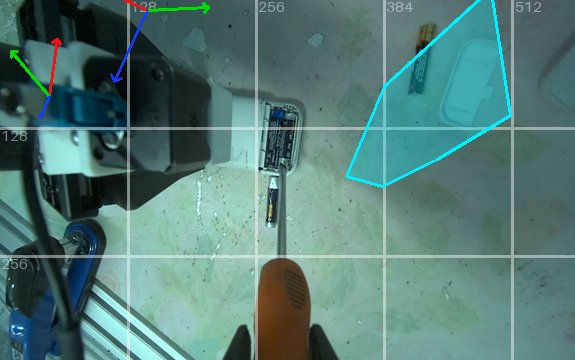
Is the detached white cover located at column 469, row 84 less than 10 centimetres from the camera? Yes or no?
no

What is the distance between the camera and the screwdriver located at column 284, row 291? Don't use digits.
eight centimetres

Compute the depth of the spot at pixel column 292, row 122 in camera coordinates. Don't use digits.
twenty centimetres

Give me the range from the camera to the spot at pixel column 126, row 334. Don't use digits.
twenty-five centimetres

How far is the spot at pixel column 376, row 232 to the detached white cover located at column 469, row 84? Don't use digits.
thirteen centimetres

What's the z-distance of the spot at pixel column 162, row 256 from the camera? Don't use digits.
twenty-three centimetres

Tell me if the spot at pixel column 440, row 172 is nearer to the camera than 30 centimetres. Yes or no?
yes

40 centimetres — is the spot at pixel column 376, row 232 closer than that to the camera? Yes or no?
yes

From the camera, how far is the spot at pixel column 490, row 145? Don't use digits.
twenty centimetres

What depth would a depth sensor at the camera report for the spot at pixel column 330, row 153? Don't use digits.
twenty-one centimetres

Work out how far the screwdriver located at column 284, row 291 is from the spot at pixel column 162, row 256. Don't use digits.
twenty centimetres

